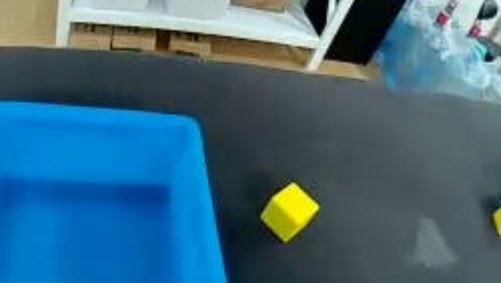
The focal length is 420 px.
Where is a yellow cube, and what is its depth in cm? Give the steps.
Position in the image: (293, 207)
Edge pixels: (271, 229), (308, 192)
Size in the image = sqrt((308 - 271)^2 + (229 - 192)^2) = 52 px
Actual size ≈ 4.2 cm
Depth = focal length * actual size / size in the image = 420 * 4.2 / 52 = 33.9 cm
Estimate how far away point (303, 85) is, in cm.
50.4
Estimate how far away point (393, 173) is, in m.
0.459
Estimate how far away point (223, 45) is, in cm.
175.8
